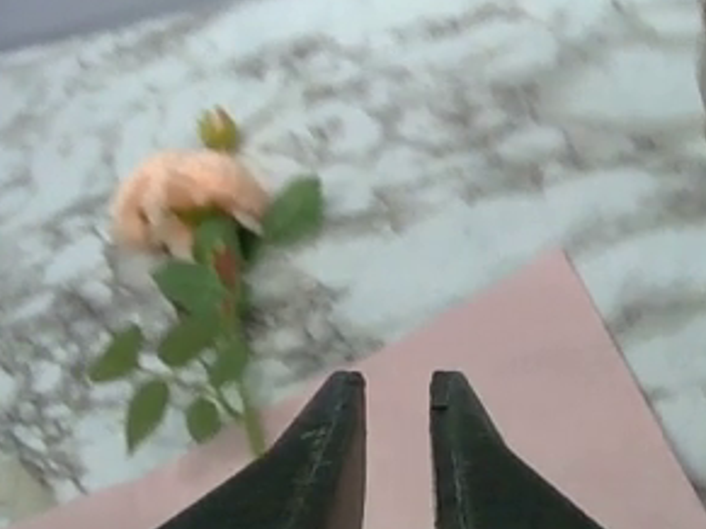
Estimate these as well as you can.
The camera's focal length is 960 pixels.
> If I'm looking through this camera, how far away is point 117,401? Report lengths in centimetres. Reply in plain English.
60 cm from the camera.
> Checking: how far is point 343,423 from my camera right now? Report lengths in centimetres. Reply in plain English.
The camera is 12 cm from point 343,423.
> From the camera's viewpoint, is point 243,74 closer in than point 515,158?
No
> What's the range from the camera to point 634,457? Report lengths in centimetres. Reply in plain English.
Close to 41 cm.
> How far do you reckon point 515,158 is from point 568,183? Report lengths in centimetres. Reply in plain English.
Somewhere around 4 cm.
> Point 343,423 to point 634,457, how far? Report lengths in centimetres. Reply in plain English.
They're about 33 cm apart.
